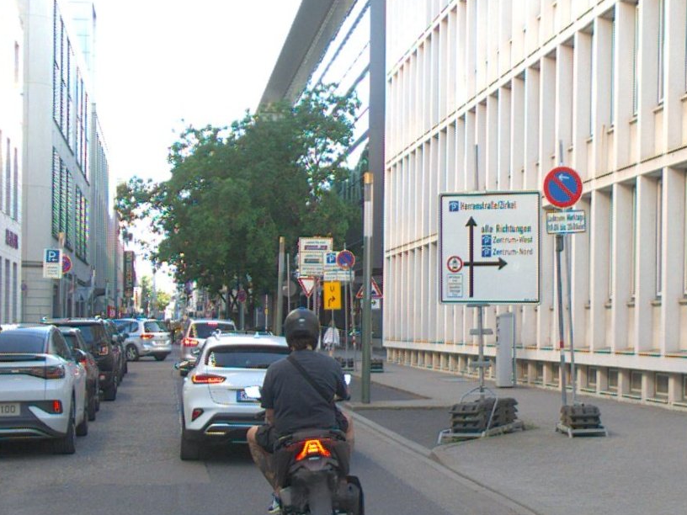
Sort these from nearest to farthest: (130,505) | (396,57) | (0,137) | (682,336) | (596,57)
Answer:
(130,505), (682,336), (596,57), (0,137), (396,57)

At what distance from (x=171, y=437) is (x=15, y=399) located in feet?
12.4

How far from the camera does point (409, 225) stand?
47135 millimetres

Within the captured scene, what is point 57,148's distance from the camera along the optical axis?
227 ft

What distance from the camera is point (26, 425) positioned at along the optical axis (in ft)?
53.7

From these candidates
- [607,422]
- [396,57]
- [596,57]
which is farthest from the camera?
[396,57]

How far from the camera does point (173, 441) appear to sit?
19.0 m

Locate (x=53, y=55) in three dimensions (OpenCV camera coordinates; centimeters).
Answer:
(-1382, -914, 6609)

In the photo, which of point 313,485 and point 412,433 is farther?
point 412,433

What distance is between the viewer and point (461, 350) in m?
38.9

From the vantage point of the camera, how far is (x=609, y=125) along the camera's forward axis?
26505 mm

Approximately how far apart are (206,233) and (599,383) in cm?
3994

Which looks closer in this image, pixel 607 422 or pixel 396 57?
pixel 607 422

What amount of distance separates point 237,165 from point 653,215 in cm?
4670

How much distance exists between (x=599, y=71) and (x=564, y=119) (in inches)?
105

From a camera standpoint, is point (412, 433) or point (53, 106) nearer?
point (412, 433)

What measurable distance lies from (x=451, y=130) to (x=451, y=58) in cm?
203

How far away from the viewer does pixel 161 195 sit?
69.7m

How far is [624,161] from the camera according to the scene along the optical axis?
25.2 meters

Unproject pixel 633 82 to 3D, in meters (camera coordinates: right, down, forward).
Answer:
(5.37, -3.08, 25.25)

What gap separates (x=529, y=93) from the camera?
104 ft

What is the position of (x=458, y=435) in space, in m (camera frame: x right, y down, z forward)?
(1.66, 2.44, 19.46)

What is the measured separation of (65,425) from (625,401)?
11586mm
